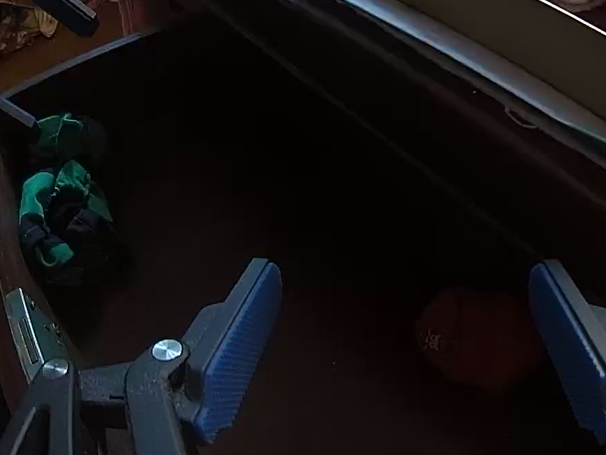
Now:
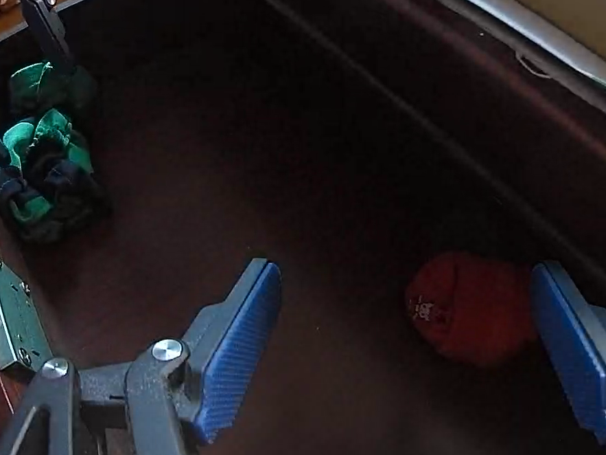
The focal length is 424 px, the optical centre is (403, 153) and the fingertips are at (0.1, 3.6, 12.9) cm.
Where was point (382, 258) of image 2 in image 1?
[390, 298]
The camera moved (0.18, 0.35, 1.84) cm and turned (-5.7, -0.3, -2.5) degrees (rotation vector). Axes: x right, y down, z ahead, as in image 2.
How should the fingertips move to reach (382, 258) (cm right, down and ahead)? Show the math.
Match in image 1: (390, 298)
Lens distortion: small
With the camera's turn undone = (390, 298) rotated by (5.7, 0.3, 2.5) degrees = (387, 252)
Parallax in y = 252 − 258 = -6 px, too small to triangulate
Depth by eye ≈ 23.4 cm
Right of the camera = (x − centre x) × depth ÷ focal length = (382 − 403) × 23.4 ÷ 424 = -1.2 cm
Down from the camera = (y − centre y) × depth ÷ focal length = (258 − 153) × 23.4 ÷ 424 = 5.8 cm
Offset = (right, down, depth) − fingertips = (-1.2, 5.8, 23.4) − (0.1, 3.6, 12.9) = (-1.3, 2.2, 10.5) cm
Between the fingers? no
